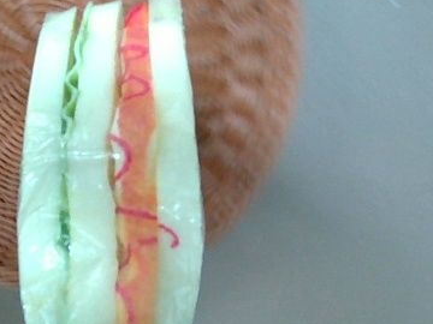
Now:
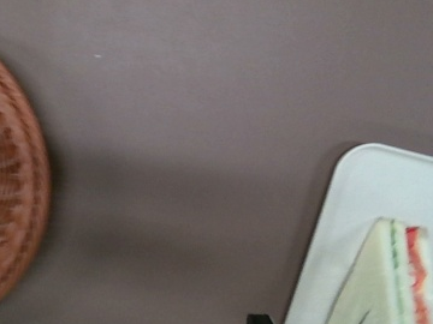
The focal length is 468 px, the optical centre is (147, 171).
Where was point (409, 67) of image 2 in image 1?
out of view
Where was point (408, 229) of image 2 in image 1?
out of view
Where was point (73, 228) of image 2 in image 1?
[246, 219]
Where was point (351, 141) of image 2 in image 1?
out of view
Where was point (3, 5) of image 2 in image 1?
out of view
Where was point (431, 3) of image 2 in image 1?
out of view
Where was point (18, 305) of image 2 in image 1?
hidden
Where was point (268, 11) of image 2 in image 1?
out of view
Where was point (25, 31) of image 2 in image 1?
out of view
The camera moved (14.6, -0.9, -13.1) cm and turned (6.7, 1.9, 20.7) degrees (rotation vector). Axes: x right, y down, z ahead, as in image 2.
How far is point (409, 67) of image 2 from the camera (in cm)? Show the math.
In image 1: out of view, so can't triangulate
Depth ≈ 42.5 cm
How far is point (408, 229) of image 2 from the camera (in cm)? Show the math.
In image 1: out of view, so can't triangulate
Depth ≈ 44.9 cm
